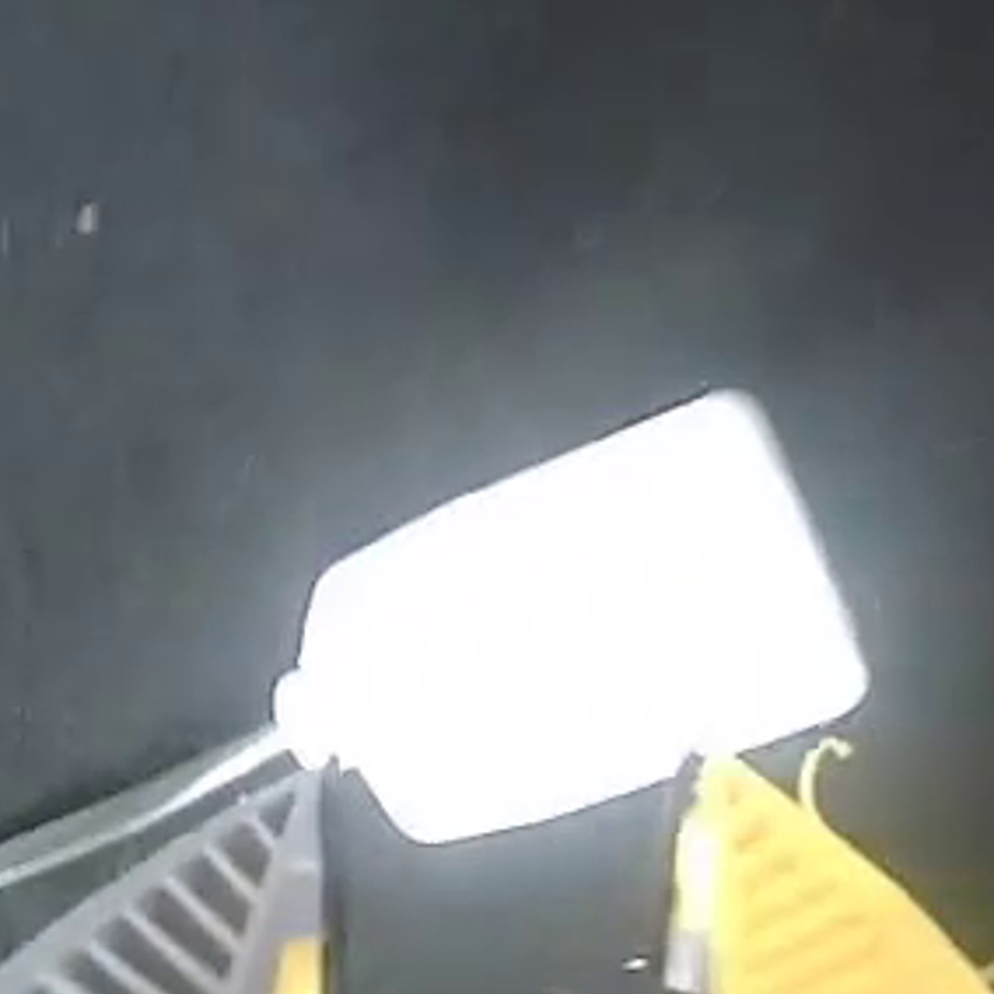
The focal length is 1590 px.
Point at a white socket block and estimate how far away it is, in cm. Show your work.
Location: (579, 621)
Opposite edges: (497, 485), (621, 797)
Size in pixels = sqrt((621 - 497)^2 + (797 - 485)^2) = 336 px
Actual size: about 3.2 cm
Depth = focal length * actual size / size in pixels = 1590 * 3.2 / 336 = 15.1 cm
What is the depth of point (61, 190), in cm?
14.6
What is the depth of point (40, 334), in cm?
15.3
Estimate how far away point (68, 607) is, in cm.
16.7
